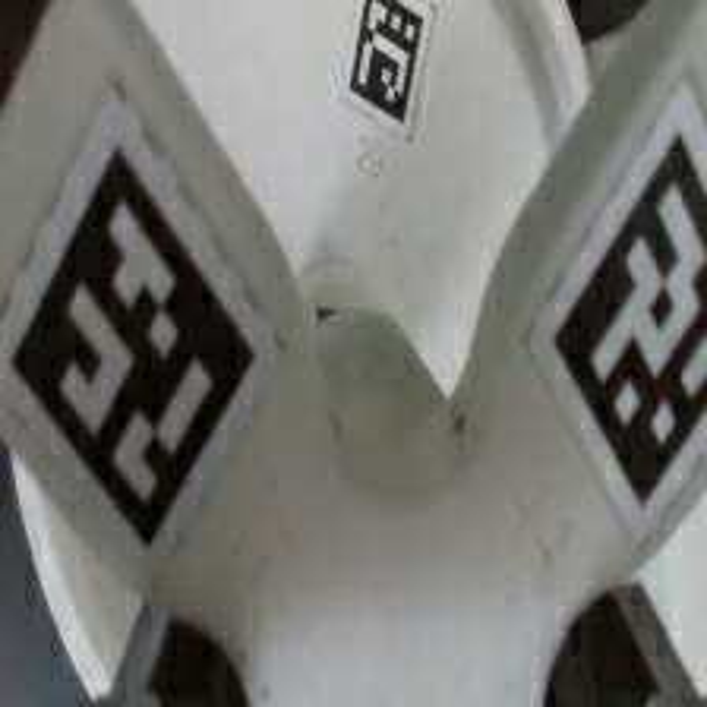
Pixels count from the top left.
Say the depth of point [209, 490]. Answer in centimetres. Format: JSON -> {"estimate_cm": 6.2}
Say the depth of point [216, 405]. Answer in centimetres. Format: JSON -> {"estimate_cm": 6.0}
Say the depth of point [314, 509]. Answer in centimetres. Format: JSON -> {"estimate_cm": 6.5}
